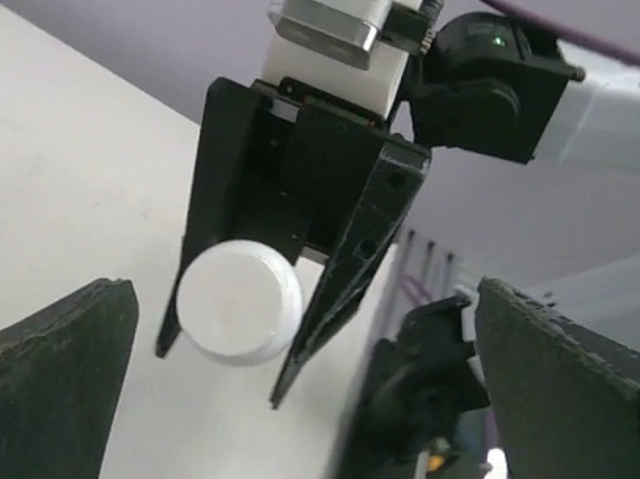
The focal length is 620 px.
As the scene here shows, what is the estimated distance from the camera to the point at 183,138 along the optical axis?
72.3cm

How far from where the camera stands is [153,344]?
52.0 centimetres

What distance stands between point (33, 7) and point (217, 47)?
261 millimetres

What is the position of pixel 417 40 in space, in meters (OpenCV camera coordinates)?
(0.038, -0.077, 0.237)

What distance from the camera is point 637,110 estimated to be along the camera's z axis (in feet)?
1.06

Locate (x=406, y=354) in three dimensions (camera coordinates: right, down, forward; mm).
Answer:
(68, 90, 492)

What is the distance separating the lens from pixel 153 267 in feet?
1.88

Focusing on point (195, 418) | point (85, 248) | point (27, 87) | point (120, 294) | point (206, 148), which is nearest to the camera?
point (120, 294)

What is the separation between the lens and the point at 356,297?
31.5cm

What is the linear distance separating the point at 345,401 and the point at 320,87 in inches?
14.72

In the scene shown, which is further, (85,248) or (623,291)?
(85,248)

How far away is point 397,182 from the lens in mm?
260

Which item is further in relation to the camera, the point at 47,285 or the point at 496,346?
the point at 47,285

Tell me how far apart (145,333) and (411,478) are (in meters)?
0.26

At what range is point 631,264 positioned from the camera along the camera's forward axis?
440 millimetres

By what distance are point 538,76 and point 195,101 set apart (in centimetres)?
56.4

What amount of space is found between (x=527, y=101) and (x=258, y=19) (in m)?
0.47

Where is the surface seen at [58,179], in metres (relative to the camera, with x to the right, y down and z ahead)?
(-0.256, -0.059, 0.592)

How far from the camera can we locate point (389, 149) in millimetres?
259

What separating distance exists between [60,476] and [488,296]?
3.68 inches

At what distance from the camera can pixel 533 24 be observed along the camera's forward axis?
344mm

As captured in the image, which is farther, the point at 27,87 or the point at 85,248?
the point at 27,87

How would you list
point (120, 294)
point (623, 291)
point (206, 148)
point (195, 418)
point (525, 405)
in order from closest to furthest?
point (525, 405) → point (120, 294) → point (206, 148) → point (623, 291) → point (195, 418)
